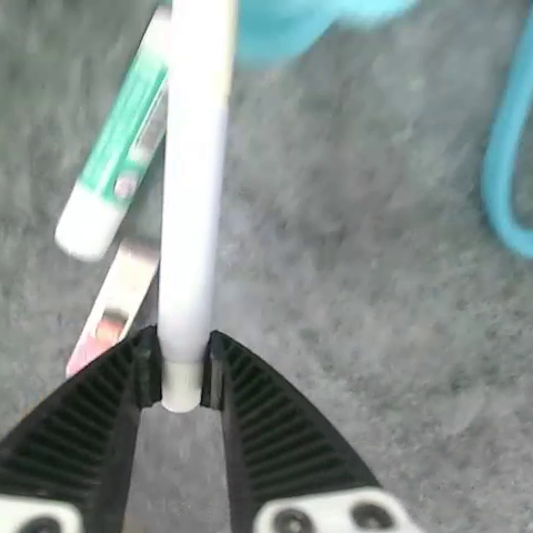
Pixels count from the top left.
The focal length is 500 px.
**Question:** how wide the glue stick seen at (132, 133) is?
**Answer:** ~1.9 cm

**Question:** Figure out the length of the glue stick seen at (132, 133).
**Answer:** ~7.6 cm

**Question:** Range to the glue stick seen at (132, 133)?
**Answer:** ~16.7 cm

